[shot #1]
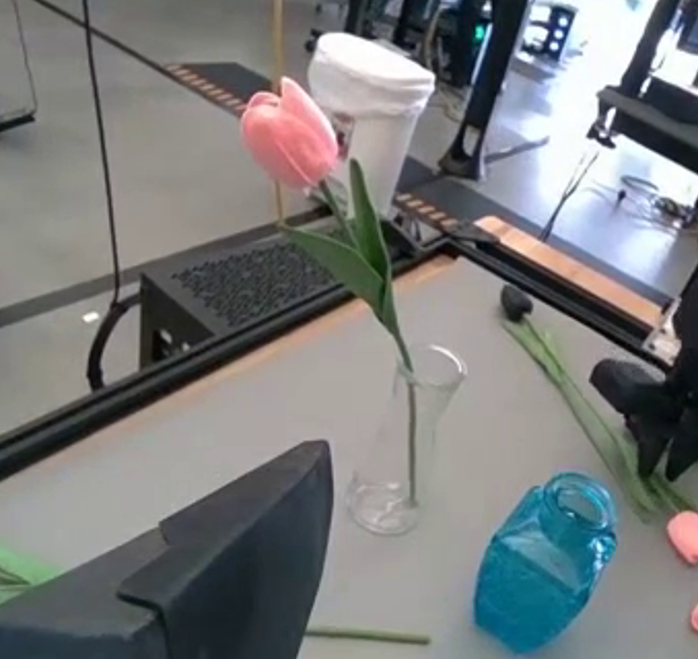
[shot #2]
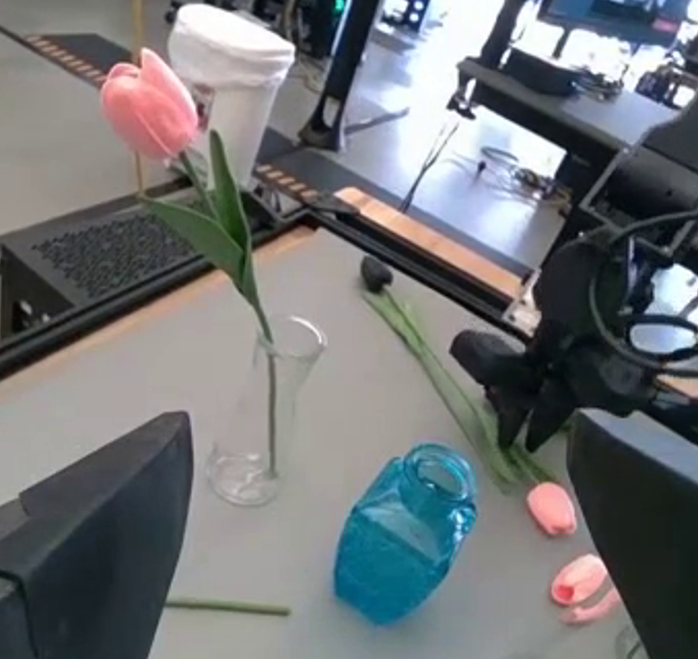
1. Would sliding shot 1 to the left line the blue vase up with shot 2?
yes
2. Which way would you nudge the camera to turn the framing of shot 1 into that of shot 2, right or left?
right
